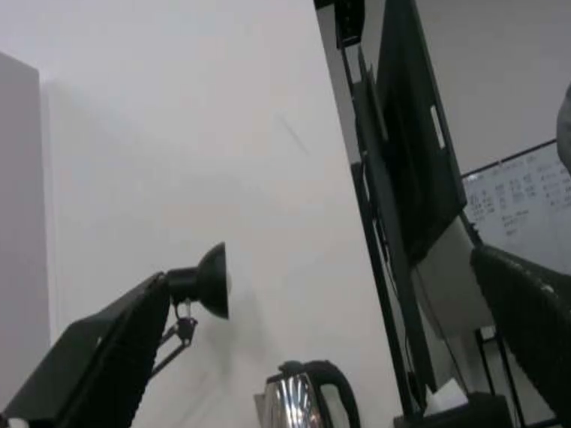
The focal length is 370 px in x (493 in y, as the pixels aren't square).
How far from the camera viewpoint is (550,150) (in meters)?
2.720

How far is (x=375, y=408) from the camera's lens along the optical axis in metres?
0.807

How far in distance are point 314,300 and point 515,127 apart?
10.003ft

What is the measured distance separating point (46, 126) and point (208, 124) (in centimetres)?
53.3

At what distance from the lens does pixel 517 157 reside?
2.747 metres

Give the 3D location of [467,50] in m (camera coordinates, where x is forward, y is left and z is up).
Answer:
(3.379, -1.670, 1.128)

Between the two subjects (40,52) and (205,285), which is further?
(40,52)

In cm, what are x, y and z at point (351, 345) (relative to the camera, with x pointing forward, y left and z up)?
(84.2, -15.4, -23.1)

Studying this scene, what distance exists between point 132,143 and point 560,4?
3870 mm

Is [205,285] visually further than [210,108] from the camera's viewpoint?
No

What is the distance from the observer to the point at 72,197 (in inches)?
41.82

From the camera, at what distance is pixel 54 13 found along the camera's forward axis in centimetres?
120.0

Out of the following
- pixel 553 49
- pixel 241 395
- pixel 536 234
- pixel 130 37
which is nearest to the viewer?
pixel 241 395

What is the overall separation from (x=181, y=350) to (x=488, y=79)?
3452mm

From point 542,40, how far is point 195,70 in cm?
346.1

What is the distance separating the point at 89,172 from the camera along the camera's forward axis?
1.068m

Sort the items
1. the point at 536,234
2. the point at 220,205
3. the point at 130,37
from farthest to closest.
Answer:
1. the point at 536,234
2. the point at 130,37
3. the point at 220,205

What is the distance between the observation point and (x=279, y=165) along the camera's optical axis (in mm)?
963

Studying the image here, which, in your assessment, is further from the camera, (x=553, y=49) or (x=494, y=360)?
(x=553, y=49)

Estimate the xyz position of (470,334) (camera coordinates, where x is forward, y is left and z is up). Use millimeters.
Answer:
(2843, -1471, -720)

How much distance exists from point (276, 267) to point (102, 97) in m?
0.673

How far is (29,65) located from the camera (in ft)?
3.656

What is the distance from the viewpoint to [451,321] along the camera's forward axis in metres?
1.952
